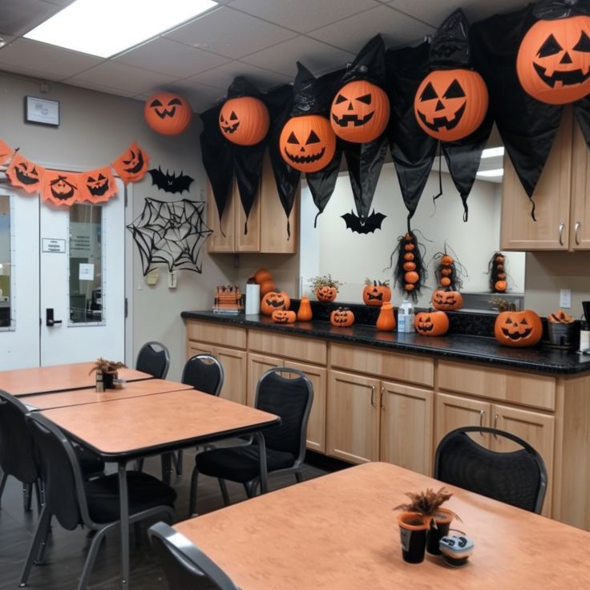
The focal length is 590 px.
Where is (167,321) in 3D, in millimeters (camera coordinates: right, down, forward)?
(-1163, 246, 5371)

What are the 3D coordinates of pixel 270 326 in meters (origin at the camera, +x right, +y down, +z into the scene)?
(-0.18, 0.24, 4.39)

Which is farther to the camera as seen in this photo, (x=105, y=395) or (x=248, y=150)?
(x=248, y=150)

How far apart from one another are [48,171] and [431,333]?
3.20 meters

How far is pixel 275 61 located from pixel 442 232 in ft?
12.7

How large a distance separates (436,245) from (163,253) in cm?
353

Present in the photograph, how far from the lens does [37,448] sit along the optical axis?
252 centimetres

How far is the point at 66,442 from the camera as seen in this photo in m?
2.10

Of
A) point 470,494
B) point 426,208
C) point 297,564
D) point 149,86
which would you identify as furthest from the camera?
point 426,208

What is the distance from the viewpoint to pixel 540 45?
2.78 m

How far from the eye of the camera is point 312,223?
5129 mm

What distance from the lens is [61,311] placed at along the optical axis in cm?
477

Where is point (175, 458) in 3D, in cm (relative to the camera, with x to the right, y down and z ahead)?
(-79, 109, 392)

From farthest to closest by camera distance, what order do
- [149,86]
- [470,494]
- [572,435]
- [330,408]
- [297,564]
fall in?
1. [149,86]
2. [330,408]
3. [572,435]
4. [470,494]
5. [297,564]

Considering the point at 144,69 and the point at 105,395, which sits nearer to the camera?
the point at 105,395

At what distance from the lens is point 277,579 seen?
51.2 inches

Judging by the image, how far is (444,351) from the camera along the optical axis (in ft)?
10.6

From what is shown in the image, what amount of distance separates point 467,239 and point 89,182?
4.87 meters

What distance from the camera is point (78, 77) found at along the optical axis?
15.0 feet

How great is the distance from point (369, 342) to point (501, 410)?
0.91m

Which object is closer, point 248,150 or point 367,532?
point 367,532

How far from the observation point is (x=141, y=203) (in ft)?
16.9

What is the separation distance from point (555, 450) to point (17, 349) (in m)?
3.82
